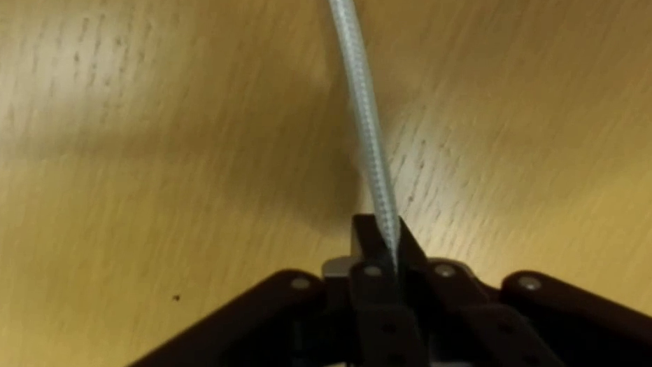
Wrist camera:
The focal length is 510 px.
farther item, the spot at pixel (637, 230) vs the spot at pixel (128, 129)	The spot at pixel (637, 230)
distance camera to the spot at pixel (99, 210)	16.5 centimeters
the spot at pixel (285, 217) distance to camera	18.1 centimeters
estimated depth of the spot at pixel (298, 184)	17.8 centimeters
the spot at pixel (128, 129) to the spot at pixel (99, 210) straight line	3.0 centimeters
the spot at pixel (285, 217)–the spot at pixel (596, 135) distance	11.8 centimeters
depth of the spot at pixel (359, 19)	16.2 centimeters
Distance (the spot at pixel (298, 184), the spot at pixel (637, 230))	14.2 centimeters
